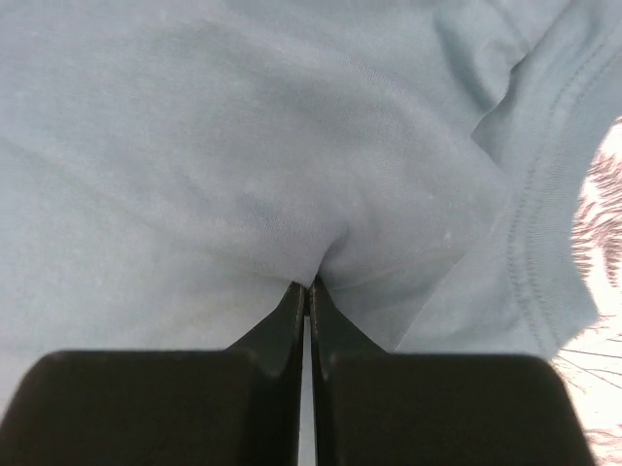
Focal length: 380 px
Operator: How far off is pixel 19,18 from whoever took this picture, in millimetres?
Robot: Pixel 19,18 sits about 135 mm away.
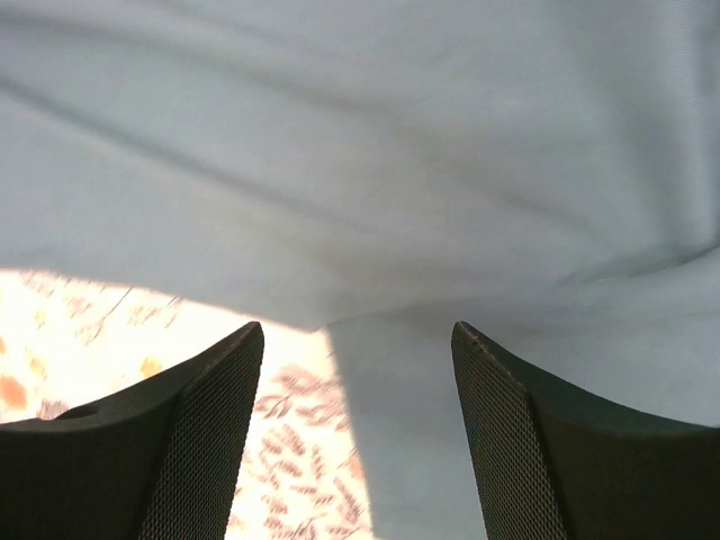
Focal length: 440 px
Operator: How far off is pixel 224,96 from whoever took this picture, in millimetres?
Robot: Pixel 224,96 sits about 197 mm away.
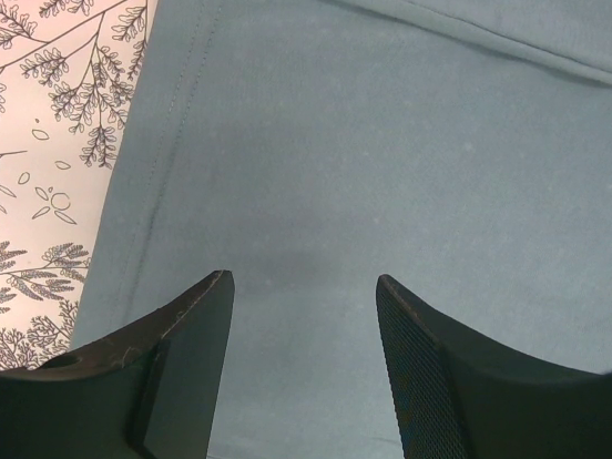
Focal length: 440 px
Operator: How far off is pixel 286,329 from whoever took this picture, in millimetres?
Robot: Pixel 286,329 sits about 207 mm away.
